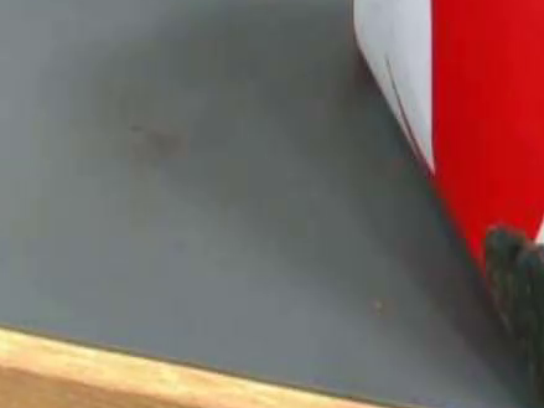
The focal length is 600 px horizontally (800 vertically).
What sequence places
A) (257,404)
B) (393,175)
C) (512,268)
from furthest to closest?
(393,175)
(257,404)
(512,268)

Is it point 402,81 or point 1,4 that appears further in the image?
point 1,4

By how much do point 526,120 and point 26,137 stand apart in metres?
0.239

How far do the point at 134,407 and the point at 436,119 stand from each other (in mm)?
130

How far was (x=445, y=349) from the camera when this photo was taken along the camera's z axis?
21.4cm

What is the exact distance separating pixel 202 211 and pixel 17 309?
86 millimetres

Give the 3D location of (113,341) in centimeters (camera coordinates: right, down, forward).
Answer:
(-5.7, 3.7, 20.8)

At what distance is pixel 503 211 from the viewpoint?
0.198m

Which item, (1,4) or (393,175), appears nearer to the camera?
(393,175)

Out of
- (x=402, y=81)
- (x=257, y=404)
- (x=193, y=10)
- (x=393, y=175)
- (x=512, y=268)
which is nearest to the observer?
(x=512, y=268)

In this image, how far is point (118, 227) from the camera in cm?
25.4

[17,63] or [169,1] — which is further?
[169,1]

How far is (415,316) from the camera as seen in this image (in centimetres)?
22.4

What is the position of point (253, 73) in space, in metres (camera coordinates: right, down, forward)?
(-0.013, -0.060, 0.378)

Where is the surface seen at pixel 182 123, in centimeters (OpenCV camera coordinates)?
(-5.0, -3.3, 32.7)

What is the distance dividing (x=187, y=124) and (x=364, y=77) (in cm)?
11.6

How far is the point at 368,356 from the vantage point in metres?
0.209

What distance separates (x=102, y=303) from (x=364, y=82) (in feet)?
0.683

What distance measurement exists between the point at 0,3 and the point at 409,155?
0.344 meters

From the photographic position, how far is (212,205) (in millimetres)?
270

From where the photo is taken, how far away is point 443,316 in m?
0.224

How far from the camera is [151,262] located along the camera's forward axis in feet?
0.784

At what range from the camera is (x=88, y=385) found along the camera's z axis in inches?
7.84
